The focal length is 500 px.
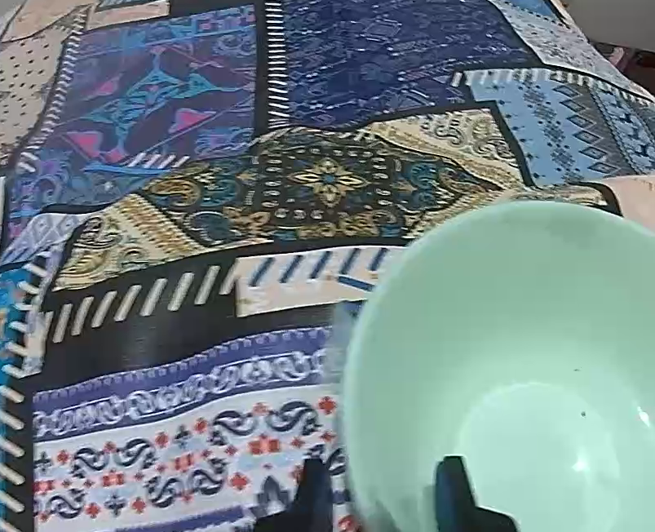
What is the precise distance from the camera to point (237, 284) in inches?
6.60

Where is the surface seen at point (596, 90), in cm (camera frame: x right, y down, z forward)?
(19.9, -14.4, 33.0)

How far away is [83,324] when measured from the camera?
0.169 m

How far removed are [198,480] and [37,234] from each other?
0.660 feet

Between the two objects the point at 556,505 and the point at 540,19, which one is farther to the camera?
the point at 540,19

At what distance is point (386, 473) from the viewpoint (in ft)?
0.327

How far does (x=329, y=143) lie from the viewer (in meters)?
0.287

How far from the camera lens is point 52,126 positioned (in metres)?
0.352

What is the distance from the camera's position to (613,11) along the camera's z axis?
4.724ft

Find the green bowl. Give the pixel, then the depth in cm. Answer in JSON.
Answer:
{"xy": [573, 392], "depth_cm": 14.7}

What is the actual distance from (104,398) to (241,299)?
5.8 cm

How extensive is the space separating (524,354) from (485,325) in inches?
0.73

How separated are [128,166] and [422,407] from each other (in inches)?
10.15

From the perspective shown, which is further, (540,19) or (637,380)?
(540,19)

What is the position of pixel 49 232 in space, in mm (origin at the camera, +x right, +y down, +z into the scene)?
(-161, -25, 258)

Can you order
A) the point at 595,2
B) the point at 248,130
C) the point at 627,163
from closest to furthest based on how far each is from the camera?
the point at 627,163 < the point at 248,130 < the point at 595,2

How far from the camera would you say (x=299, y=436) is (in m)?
0.137

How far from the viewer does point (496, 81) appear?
0.330 metres
